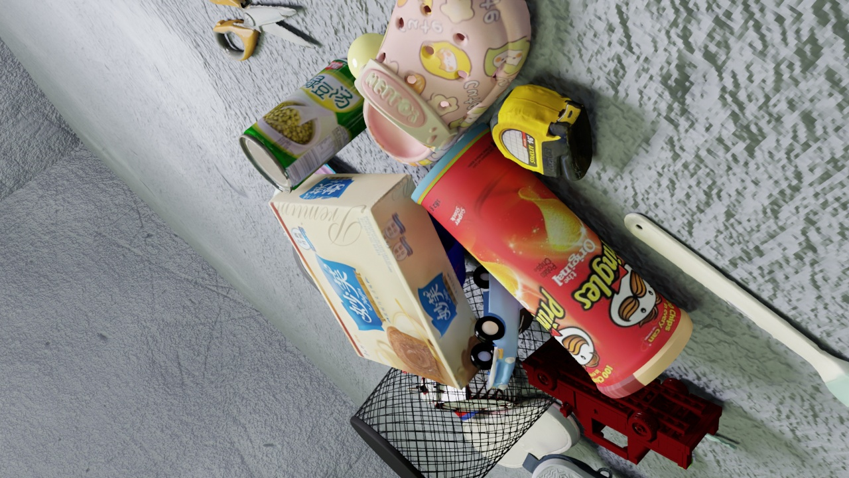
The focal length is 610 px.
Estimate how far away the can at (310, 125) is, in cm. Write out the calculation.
Edges: (249, 161), (354, 78)
True span parallel to the image plane ~ 12.1 cm
Span in pixels = sqrt((354 - 249)**2 + (161 - 78)**2) = 134 px
Depth = focal length * true span / span in pixels = 610 * 12.1 / 134 = 55.1 cm
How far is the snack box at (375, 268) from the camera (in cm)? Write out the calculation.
Edges: (343, 174), (455, 387)
True span parallel to the image plane ~ 22.8 cm
Span in pixels = sqrt((455 - 343)**2 + (387 - 174)**2) = 241 px
Depth = focal length * true span / span in pixels = 610 * 22.8 / 241 = 57.7 cm
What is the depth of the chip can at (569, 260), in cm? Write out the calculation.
Edges: (445, 153), (663, 371)
True span parallel to the image plane ~ 23.5 cm
Span in pixels = sqrt((663 - 445)**2 + (371 - 153)**2) = 308 px
Depth = focal length * true span / span in pixels = 610 * 23.5 / 308 = 46.5 cm
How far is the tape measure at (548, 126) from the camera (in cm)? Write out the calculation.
Edges: (491, 132), (592, 132)
True span parallel to the image plane ~ 6.6 cm
Span in pixels = 592 - 491 = 101 px
Depth = focal length * true span / span in pixels = 610 * 6.6 / 101 = 39.9 cm
